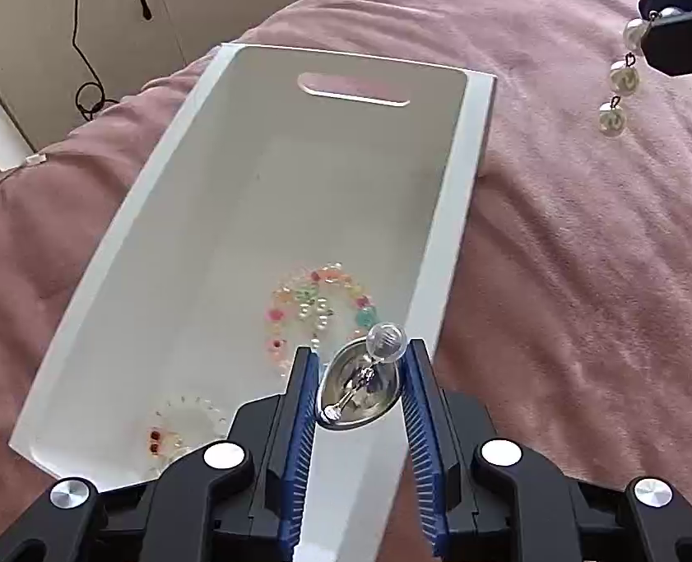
Query: What distance separates the pink bedspread near <675, 284> from the white tray near <265, 103>?
Result: 325 mm
Query: Depth comparison between the white tray near <265, 103> and pixel <210, 81>: which is farther?
Result: The white tray near <265, 103>
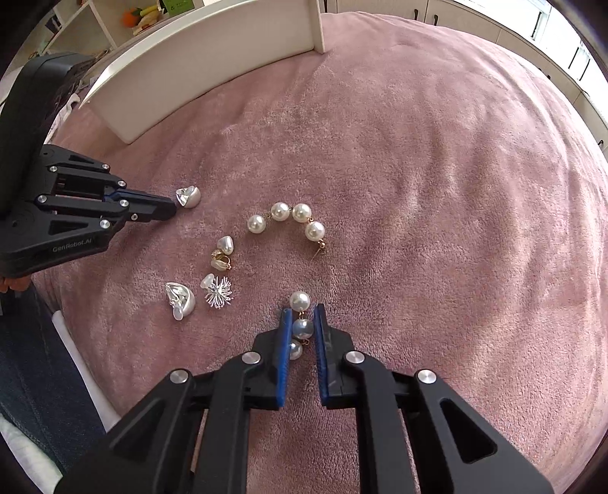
Query: What distance separates the pearl earring near <301, 328> from pixel <363, 380>?
Result: 59 mm
Query: Depth comparison between pixel <324, 222> and the pearl earring near <301, 328>: which is farther?
Result: Pixel <324, 222>
